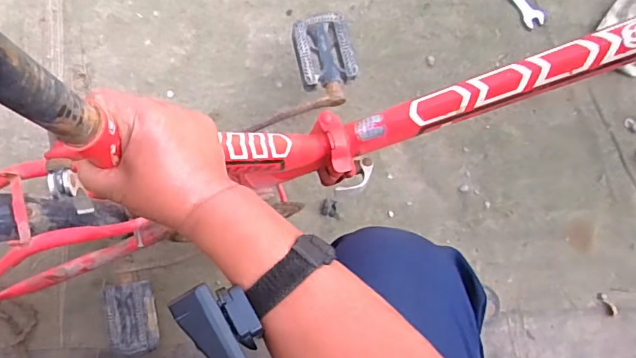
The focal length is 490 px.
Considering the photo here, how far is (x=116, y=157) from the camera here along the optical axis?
339 millimetres

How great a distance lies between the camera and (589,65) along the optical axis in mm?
466

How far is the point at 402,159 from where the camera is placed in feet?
2.467

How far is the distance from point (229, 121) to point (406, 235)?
37.9 cm

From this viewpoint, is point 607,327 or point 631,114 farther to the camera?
point 631,114

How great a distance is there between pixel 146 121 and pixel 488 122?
0.581 m

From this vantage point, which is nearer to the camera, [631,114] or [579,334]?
[579,334]

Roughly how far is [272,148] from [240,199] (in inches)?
5.47

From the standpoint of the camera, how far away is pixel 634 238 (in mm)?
761

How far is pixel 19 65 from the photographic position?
0.209 meters

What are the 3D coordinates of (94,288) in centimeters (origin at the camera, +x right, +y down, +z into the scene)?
(-32.7, 16.0, 66.6)

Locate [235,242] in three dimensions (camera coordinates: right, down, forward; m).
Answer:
(-0.056, 0.042, 0.319)

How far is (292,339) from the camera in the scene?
11.55 inches

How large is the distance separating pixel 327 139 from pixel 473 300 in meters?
0.207

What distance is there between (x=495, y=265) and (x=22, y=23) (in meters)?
0.800

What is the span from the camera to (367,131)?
0.518 m

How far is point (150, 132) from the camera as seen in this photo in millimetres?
328

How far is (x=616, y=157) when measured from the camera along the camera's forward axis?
77.8 centimetres

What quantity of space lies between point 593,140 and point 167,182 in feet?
2.202

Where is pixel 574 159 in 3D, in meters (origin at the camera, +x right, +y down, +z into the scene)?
(0.364, -0.024, 0.777)
